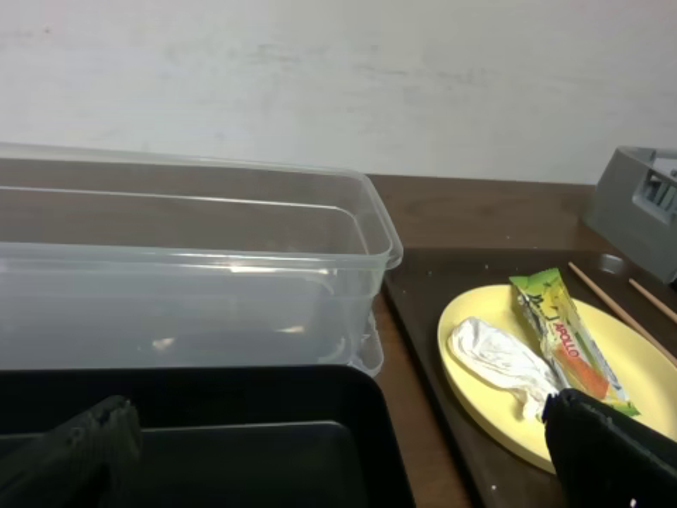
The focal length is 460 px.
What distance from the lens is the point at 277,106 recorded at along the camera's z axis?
0.562 m

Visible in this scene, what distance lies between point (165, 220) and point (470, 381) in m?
0.261

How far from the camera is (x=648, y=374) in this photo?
1.146ft

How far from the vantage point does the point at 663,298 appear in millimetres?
463

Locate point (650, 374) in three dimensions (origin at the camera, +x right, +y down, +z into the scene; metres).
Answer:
(0.239, 0.092, 0.347)

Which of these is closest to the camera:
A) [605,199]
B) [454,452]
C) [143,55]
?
[454,452]

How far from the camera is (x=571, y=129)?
2.197 feet

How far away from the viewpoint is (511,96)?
620mm

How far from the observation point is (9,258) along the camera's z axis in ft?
0.750

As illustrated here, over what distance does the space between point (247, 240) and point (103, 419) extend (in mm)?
302

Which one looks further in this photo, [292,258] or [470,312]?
[470,312]

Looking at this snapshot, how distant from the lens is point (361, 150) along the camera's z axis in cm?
61.7

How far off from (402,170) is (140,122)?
0.343 m

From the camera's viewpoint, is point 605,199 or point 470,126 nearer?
point 605,199

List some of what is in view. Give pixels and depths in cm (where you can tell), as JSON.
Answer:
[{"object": "clear tub", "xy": [140, 268]}, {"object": "black tray", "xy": [168, 438], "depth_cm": 26.0}, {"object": "plate", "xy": [663, 400], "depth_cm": 33.0}]

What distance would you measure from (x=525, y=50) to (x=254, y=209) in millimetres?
445

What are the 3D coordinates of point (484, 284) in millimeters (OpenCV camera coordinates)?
(140, 29, 440)

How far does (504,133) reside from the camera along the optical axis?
0.649 meters
